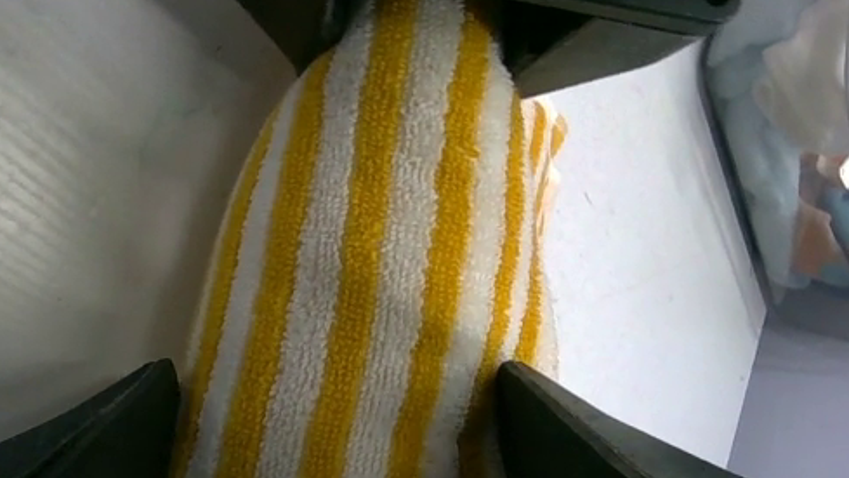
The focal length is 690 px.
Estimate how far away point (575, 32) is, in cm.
11.7
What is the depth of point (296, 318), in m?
0.129
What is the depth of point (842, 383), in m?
0.633
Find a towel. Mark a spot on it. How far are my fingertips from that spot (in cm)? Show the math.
Where the fingertips would meet: at (335, 380), depth ~ 14.9 cm
Towel: at (375, 278), depth ~ 12.8 cm
Forward = object depth - fingertip depth = 12.8 - 14.9 = -2.1 cm
Right of the fingertips ~ 0.8 cm
Down from the fingertips ~ -2.1 cm
Straight-line distance = sqrt(forward**2 + right**2 + down**2) = sqrt((-2.1)**2 + 0.8**2 + (-2.1)**2) = 3.1 cm
